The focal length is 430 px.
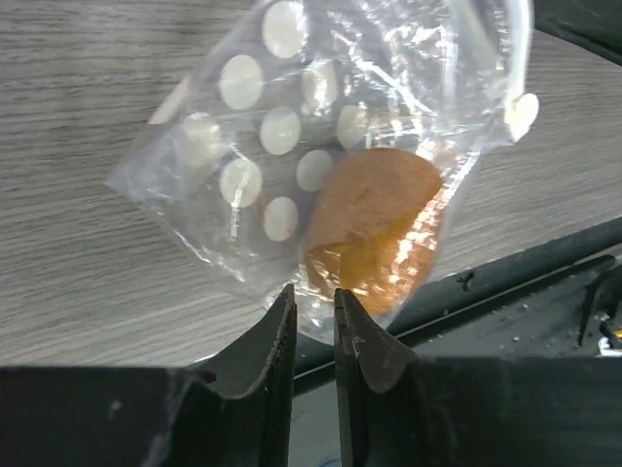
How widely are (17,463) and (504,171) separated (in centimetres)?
26.7

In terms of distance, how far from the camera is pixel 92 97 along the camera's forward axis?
13.7 cm

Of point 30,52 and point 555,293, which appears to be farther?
point 555,293

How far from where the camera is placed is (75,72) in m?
0.133

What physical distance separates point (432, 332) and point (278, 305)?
0.180m

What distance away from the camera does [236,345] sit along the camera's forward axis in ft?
0.310

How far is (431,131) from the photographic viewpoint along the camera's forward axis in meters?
0.185

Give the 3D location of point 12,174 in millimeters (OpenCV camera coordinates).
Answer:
(-90, -18, 134)

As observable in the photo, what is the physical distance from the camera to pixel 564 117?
10.46 inches

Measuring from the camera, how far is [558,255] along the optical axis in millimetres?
339

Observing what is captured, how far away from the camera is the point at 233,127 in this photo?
158 millimetres

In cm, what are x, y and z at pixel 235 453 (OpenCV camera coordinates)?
(-0.9, 2.7, 5.2)

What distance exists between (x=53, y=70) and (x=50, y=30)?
0.035ft

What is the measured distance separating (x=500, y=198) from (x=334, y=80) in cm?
14.6

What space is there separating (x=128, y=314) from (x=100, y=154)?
0.061m

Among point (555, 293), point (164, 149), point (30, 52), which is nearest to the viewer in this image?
point (30, 52)

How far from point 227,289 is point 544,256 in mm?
259

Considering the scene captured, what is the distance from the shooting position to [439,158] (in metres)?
0.186

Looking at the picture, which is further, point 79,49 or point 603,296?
point 603,296

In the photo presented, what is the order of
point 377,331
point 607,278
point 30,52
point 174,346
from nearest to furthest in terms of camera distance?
point 377,331 → point 30,52 → point 174,346 → point 607,278

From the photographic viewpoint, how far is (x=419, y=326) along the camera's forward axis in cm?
27.7

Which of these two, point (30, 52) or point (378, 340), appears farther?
point (30, 52)

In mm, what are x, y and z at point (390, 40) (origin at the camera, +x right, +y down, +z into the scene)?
(31, -75, 169)
